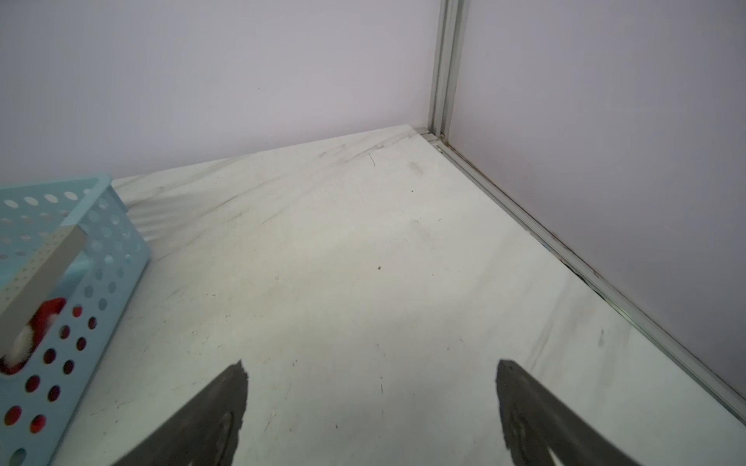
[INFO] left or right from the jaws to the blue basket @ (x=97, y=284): left
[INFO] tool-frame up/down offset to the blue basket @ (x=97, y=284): 3.4 cm down
